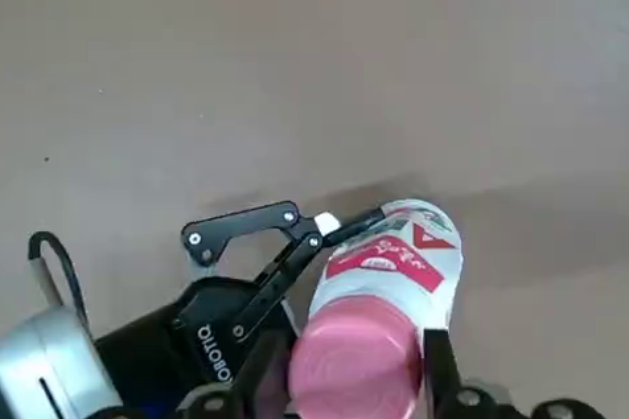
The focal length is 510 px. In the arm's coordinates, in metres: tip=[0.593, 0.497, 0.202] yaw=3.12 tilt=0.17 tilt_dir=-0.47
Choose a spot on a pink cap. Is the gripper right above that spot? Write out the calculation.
Pink cap: at (356, 370)
Going straight down, the gripper lands at: (358, 349)
Offset right in the image ≈ 0.002 m
Offset up in the image ≈ 0.000 m
Image right, in the arm's axes = (cos(yaw), sin(yaw)) = (cos(3.12), sin(3.12)) = (-1.000, 0.022)
Image up, in the arm's axes = (-sin(yaw), cos(yaw)) = (-0.022, -1.000)
Move = offset right × image right + offset up × image up = 0.002 × (-1.000, 0.022) + 0.000 × (-0.022, -1.000) = (-0.002, 0.000) m
New position = tip + move = (0.593, 0.497) + (-0.002, 0.000) = (0.591, 0.497) m
Distance to move = √((-0.002)² + 0.000²) = 0.002 m
Lined up (within 0.02 m)? 0.002 < 0.02, so yes
